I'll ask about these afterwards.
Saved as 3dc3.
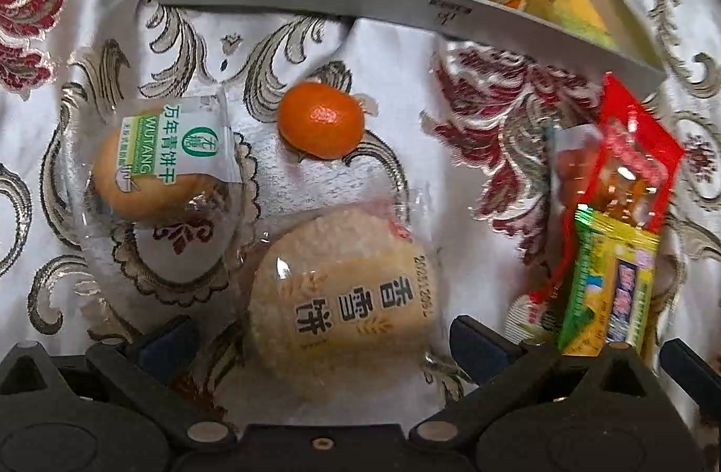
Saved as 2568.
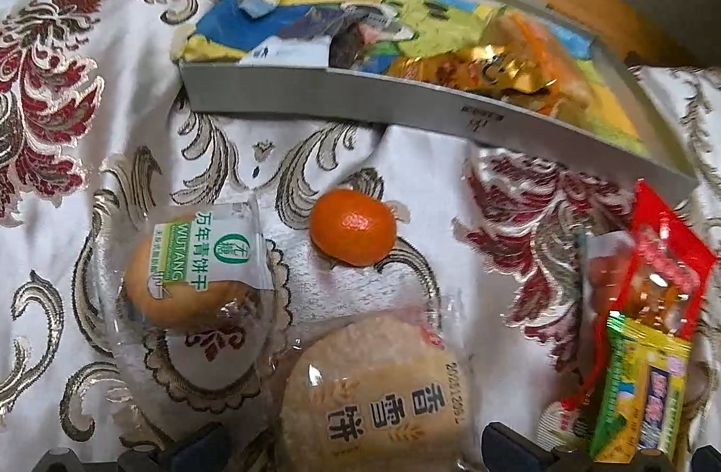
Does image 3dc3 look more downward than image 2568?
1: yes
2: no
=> 1
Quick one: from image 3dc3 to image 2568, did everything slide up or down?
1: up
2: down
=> 2
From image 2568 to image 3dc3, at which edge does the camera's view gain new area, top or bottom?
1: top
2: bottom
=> 2
